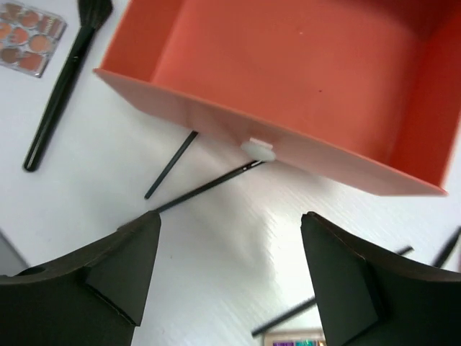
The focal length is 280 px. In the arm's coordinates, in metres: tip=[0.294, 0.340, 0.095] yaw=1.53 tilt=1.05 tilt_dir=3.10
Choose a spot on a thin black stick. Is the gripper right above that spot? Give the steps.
Thin black stick: pixel (191, 137)
Spot straight below the gripper: (230, 223)
Gap right in the image: about -0.037 m
Gap up in the image: about 0.081 m
Image right, in the arm's axes = (cos(yaw), sin(yaw)) = (cos(1.53), sin(1.53)) = (0.041, 0.999)
Image up, in the arm's axes = (-sin(yaw), cos(yaw)) = (-0.999, 0.041)
Move = gap right * image right + gap up * image up = -0.037 * (0.041, 0.999) + 0.081 * (-0.999, 0.041) = (-0.082, -0.034) m
New position = tip + move = (0.294, 0.340) + (-0.082, -0.034) = (0.212, 0.306) m
Distance to move = sqrt((-0.082)^2 + (-0.034)^2) = 0.089 m
Lined up (within 0.02 m)? 0.089 >= 0.02, so no
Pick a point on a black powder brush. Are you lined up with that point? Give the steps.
Black powder brush: pixel (95, 11)
Spot straight below the gripper: (230, 223)
Gap right in the image: about -0.137 m
Gap up in the image: about 0.213 m
Image right, in the arm's axes = (cos(yaw), sin(yaw)) = (cos(1.53), sin(1.53)) = (0.041, 0.999)
Image up, in the arm's axes = (-sin(yaw), cos(yaw)) = (-0.999, 0.041)
Move = gap right * image right + gap up * image up = -0.137 * (0.041, 0.999) + 0.213 * (-0.999, 0.041) = (-0.218, -0.128) m
New position = tip + move = (0.294, 0.340) + (-0.218, -0.128) = (0.076, 0.212) m
Distance to move = sqrt((-0.218)^2 + (-0.128)^2) = 0.253 m
Lined up (within 0.02 m)? 0.253 >= 0.02, so no
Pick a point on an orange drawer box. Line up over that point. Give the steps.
Orange drawer box: pixel (344, 86)
Spot straight below the gripper: (230, 223)
Gap right in the image: about 0.081 m
Gap up in the image: about 0.093 m
Image right, in the arm's axes = (cos(yaw), sin(yaw)) = (cos(1.53), sin(1.53)) = (0.041, 0.999)
Image up, in the arm's axes = (-sin(yaw), cos(yaw)) = (-0.999, 0.041)
Move = gap right * image right + gap up * image up = 0.081 * (0.041, 0.999) + 0.093 * (-0.999, 0.041) = (-0.090, 0.085) m
New position = tip + move = (0.294, 0.340) + (-0.090, 0.085) = (0.204, 0.425) m
Distance to move = sqrt((-0.090)^2 + 0.085^2) = 0.124 m
Lined up before the move (within 0.02 m)? 0.124 >= 0.02, so no
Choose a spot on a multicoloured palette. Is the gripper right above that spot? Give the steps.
Multicoloured palette: pixel (31, 32)
Spot straight below the gripper: (230, 223)
Gap right in the image: about -0.201 m
Gap up in the image: about 0.190 m
Image right, in the arm's axes = (cos(yaw), sin(yaw)) = (cos(1.53), sin(1.53)) = (0.041, 0.999)
Image up, in the arm's axes = (-sin(yaw), cos(yaw)) = (-0.999, 0.041)
Move = gap right * image right + gap up * image up = -0.201 * (0.041, 0.999) + 0.190 * (-0.999, 0.041) = (-0.198, -0.193) m
New position = tip + move = (0.294, 0.340) + (-0.198, -0.193) = (0.096, 0.147) m
Distance to move = sqrt((-0.198)^2 + (-0.193)^2) = 0.277 m
Lined up (within 0.02 m)? 0.277 >= 0.02, so no
